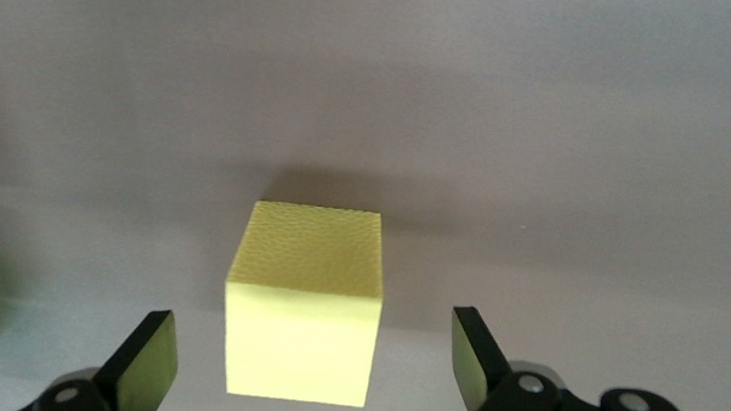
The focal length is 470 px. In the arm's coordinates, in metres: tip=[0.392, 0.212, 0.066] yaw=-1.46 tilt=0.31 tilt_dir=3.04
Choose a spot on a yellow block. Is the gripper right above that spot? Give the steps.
Yellow block: at (306, 320)
Where the gripper would land: (319, 286)
Error right in the image ≈ -0.004 m
Error up in the image ≈ -0.011 m
Image right, in the arm's axes = (cos(yaw), sin(yaw)) = (cos(-1.46), sin(-1.46)) = (0.111, -0.994)
Image up, in the arm's axes = (-sin(yaw), cos(yaw)) = (0.994, 0.111)
Move = error right × image right + error up × image up = -0.004 × (0.111, -0.994) + (-0.011) × (0.994, 0.111) = (-0.011, 0.003) m
Target = tip + move = (0.392, 0.212) + (-0.011, 0.003) = (0.381, 0.215) m
Distance to move = √((-0.011)² + 0.003²) = 0.011 m
Lined up (within 0.02 m)? 0.011 < 0.02, so yes
